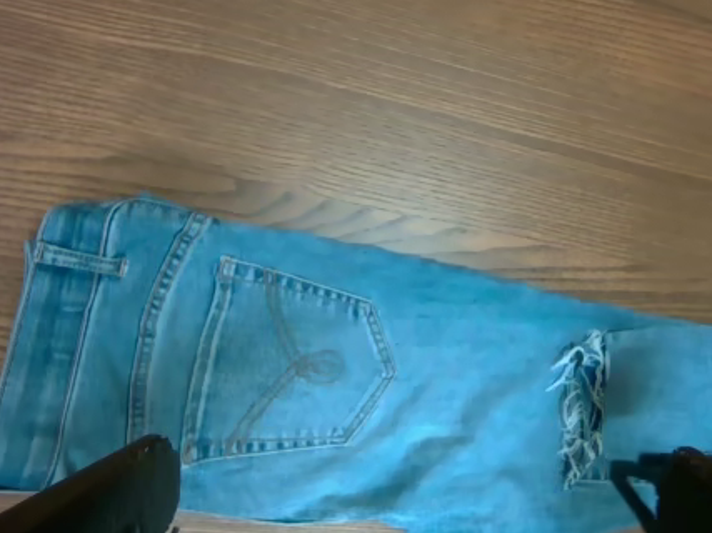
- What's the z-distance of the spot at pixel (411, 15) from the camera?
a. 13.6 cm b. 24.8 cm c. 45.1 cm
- c. 45.1 cm
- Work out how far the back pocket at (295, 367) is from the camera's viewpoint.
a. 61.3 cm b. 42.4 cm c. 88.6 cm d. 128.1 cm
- b. 42.4 cm
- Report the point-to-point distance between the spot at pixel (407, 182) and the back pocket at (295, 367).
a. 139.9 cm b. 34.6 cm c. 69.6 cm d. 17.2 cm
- d. 17.2 cm
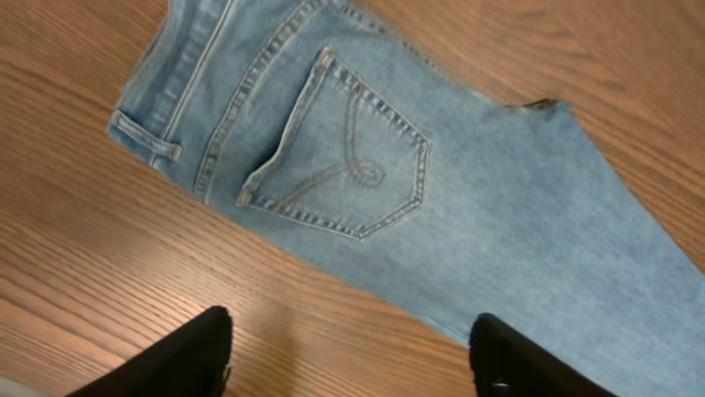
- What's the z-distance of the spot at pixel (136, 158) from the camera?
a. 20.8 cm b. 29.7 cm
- b. 29.7 cm
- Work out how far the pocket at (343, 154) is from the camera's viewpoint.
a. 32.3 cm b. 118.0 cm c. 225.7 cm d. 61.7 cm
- a. 32.3 cm
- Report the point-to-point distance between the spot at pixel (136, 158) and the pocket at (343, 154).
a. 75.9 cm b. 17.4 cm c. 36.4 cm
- b. 17.4 cm
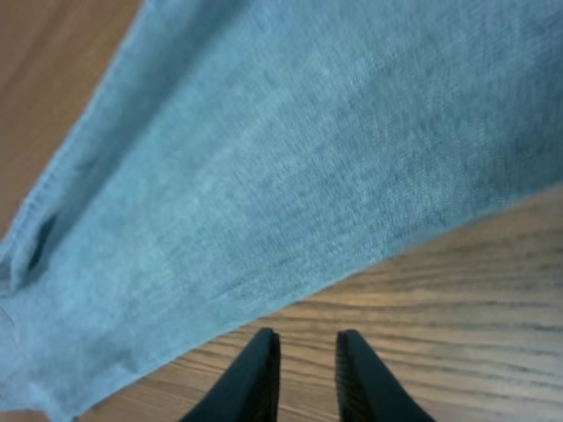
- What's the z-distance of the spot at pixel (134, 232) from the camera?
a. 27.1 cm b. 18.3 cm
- a. 27.1 cm
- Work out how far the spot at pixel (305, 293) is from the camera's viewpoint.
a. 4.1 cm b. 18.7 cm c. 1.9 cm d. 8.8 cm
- b. 18.7 cm
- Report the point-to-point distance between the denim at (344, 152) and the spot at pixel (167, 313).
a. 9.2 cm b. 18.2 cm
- b. 18.2 cm
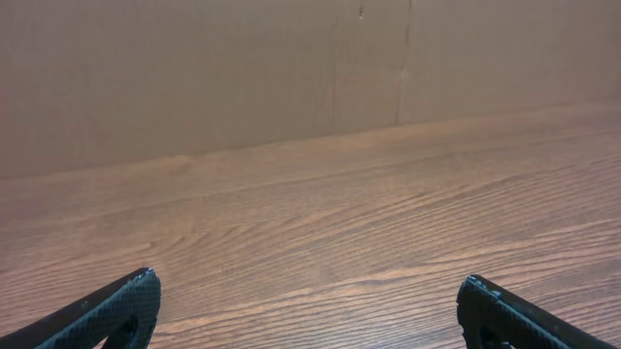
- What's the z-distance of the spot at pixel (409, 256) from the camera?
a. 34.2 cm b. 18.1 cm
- a. 34.2 cm
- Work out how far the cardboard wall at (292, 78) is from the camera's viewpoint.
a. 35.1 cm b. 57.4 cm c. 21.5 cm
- b. 57.4 cm
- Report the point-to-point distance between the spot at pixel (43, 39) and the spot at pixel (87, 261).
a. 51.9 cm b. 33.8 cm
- b. 33.8 cm
